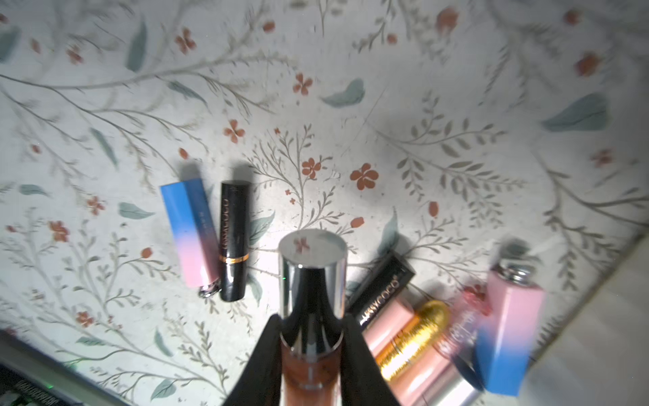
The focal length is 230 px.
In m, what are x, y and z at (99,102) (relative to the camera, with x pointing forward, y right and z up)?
(0.158, -0.150, 0.063)

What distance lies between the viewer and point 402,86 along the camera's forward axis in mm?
132

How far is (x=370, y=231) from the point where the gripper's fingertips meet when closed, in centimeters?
7.2

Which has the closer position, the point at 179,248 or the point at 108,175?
the point at 179,248

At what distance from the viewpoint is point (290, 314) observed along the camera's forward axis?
0.076 meters

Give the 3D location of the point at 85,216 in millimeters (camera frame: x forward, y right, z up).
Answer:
(178, -180, -13)

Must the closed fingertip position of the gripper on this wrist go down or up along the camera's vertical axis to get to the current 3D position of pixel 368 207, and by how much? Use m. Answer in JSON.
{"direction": "up", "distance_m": 0.045}

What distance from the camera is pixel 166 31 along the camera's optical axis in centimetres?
14.4

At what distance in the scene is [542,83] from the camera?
0.123m

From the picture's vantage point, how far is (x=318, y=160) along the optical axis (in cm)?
14.6

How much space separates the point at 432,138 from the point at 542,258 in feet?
0.319

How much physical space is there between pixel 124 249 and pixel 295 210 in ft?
0.465

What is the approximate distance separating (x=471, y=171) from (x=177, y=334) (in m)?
0.244

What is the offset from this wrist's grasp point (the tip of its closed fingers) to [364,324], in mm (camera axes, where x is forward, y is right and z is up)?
(50, 31, -24)

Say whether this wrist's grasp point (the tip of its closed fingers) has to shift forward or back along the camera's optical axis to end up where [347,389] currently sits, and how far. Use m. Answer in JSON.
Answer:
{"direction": "back", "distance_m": 0.023}

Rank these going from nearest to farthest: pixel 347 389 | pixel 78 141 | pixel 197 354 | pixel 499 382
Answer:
pixel 347 389
pixel 499 382
pixel 78 141
pixel 197 354

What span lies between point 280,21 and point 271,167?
0.265 feet

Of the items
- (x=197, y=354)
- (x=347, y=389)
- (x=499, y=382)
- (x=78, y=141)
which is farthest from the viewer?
(x=197, y=354)

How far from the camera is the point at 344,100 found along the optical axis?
0.451 feet

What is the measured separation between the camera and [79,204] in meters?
0.177

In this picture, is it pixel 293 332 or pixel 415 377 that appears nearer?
pixel 293 332

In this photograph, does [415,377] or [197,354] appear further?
[197,354]

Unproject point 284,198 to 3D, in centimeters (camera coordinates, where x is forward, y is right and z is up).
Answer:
(15.4, -2.0, 0.0)

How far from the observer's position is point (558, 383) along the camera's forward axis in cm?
15.1

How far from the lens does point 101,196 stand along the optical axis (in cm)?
17.3

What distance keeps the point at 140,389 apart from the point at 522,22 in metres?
0.372

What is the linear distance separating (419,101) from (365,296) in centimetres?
11.4
